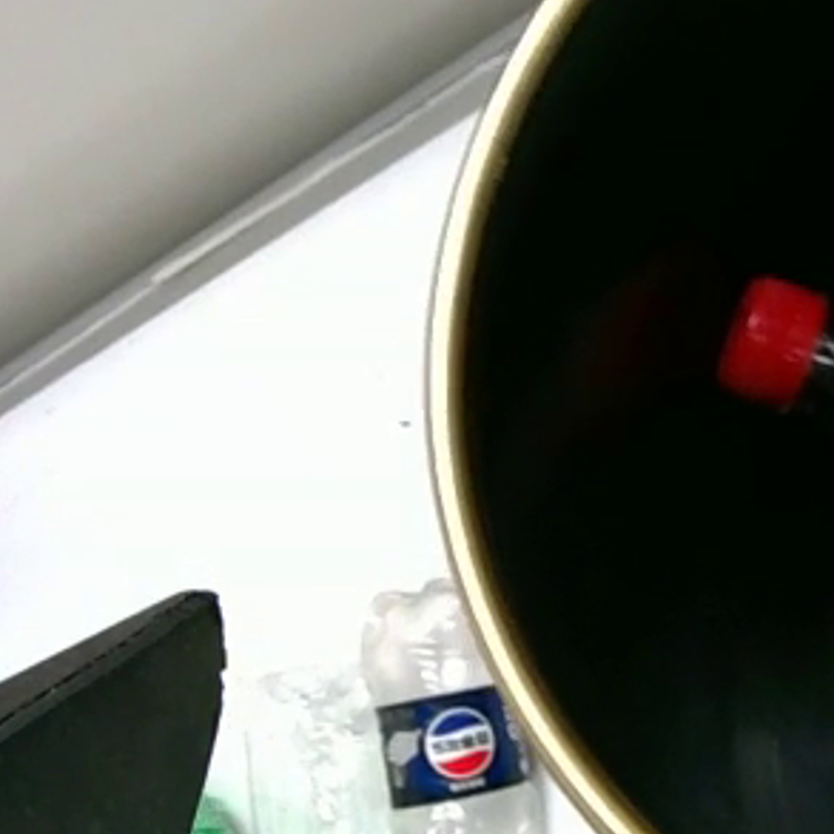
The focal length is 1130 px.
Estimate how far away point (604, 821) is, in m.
0.17
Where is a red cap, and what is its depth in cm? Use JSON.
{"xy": [769, 348], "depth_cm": 27.6}
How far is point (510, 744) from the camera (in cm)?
44.9
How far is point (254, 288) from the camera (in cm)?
62.6
